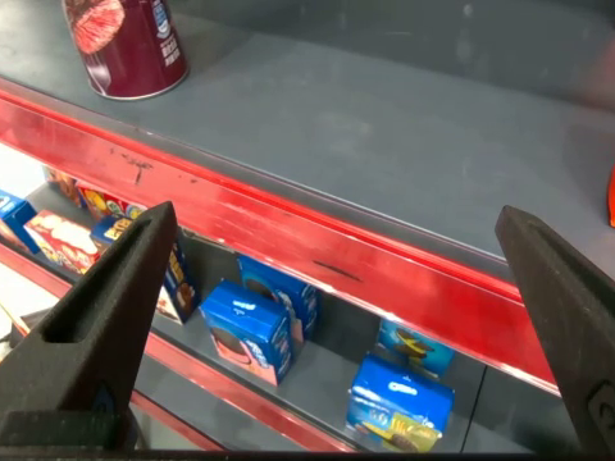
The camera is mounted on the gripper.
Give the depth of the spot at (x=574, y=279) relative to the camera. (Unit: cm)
9 centimeters.
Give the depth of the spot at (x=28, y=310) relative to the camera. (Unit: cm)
127 centimeters.
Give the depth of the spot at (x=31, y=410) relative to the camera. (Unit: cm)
6 centimeters.
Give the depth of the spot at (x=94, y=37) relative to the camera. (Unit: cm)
25 centimeters.
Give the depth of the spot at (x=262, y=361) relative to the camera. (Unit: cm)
53 centimeters.
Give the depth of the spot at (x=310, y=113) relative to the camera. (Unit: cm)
26 centimeters.
